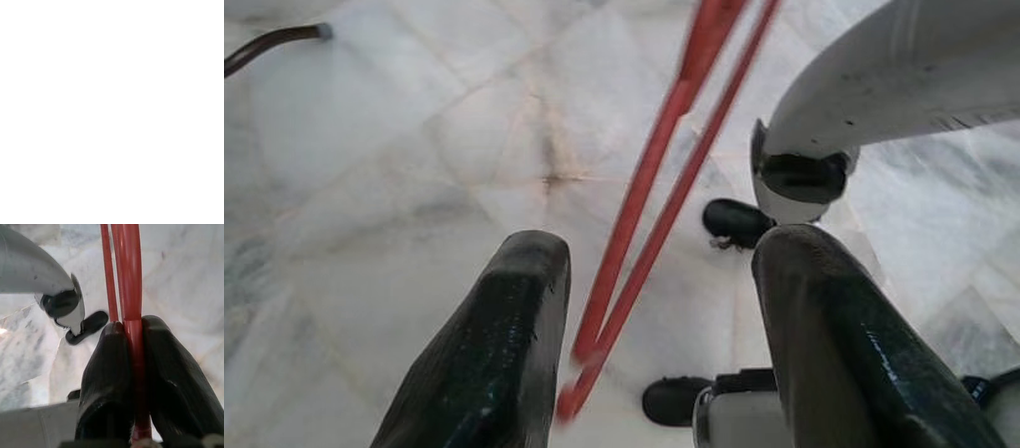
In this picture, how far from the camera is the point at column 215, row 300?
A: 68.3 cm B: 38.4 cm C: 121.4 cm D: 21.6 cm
A
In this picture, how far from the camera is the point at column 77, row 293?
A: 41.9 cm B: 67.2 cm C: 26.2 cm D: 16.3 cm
A
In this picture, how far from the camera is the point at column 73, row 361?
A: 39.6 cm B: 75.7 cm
B
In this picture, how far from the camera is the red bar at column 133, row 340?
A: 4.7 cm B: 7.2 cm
B
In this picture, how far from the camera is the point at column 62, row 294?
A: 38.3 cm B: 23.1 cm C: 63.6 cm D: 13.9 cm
A
